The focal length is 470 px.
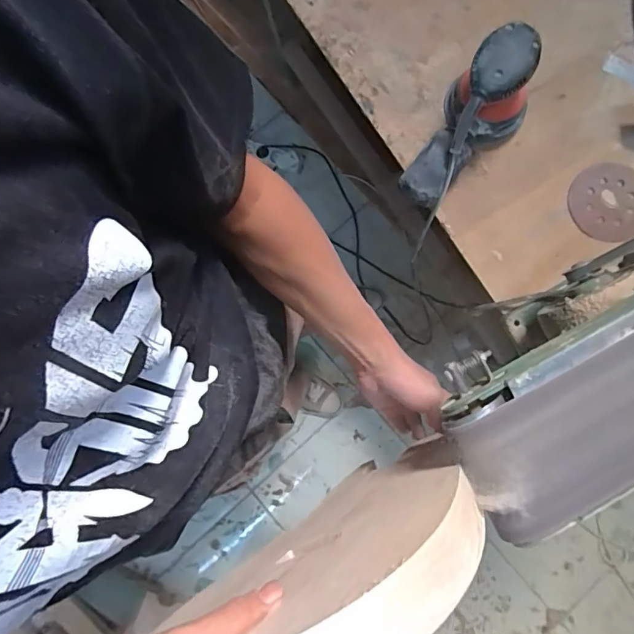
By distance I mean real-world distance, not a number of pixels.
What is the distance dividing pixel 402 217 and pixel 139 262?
43.42 inches

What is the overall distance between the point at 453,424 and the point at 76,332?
11.47 inches

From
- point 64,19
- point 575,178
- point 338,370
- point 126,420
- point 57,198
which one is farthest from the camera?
point 338,370

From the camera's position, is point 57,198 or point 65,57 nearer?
point 65,57

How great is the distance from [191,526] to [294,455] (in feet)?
1.031

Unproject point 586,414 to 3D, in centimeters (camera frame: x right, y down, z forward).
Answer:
(22.2, 7.8, 36.3)

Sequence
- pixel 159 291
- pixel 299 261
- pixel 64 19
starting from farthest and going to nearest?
pixel 299 261 → pixel 159 291 → pixel 64 19

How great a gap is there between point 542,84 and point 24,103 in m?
0.680

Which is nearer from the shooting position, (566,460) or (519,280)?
(566,460)

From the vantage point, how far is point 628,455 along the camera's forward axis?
0.353m

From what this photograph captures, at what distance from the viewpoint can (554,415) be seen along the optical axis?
367 mm

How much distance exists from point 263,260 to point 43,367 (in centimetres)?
23.6

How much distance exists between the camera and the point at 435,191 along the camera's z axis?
0.594 meters

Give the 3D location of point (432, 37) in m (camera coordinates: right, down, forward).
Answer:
(0.179, -0.431, 0.657)

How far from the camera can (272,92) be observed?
1.359 m

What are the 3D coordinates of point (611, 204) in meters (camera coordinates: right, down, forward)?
(0.433, -0.165, 0.615)

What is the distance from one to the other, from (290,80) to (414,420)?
1077 millimetres

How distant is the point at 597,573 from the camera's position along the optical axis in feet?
3.986

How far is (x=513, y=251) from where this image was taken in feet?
2.099

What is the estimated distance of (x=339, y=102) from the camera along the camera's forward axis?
1.198 meters

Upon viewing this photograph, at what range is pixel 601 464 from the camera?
0.356 m

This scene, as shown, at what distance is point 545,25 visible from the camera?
61.8cm

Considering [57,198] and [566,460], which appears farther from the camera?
[566,460]
